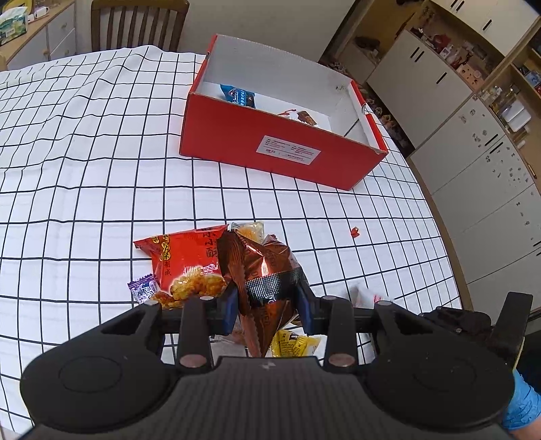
> How much distance separates the camera from pixel <100, 266>?
(a) 15 centimetres
(b) 23 centimetres
(c) 35 centimetres
b
> how far apart pixel <420, 177> and pixel <349, 195>
(a) 116 centimetres
(b) 70 centimetres
(c) 191 centimetres
c
> please estimate depth for pixel <349, 195>
(a) 41 centimetres
(b) 58 centimetres
a
> How far into the scene is pixel <420, 177>, counting from the camera?
(a) 494 centimetres
(b) 803 centimetres
(c) 304 centimetres
(d) 187 centimetres
d
> Which has the lower depth value, pixel <160, 127> or pixel <348, 87>?
(a) pixel <160, 127>
(b) pixel <348, 87>
a
> I'd like the distance from the camera to pixel <282, 163>.
(a) 35 centimetres
(b) 74 centimetres
a
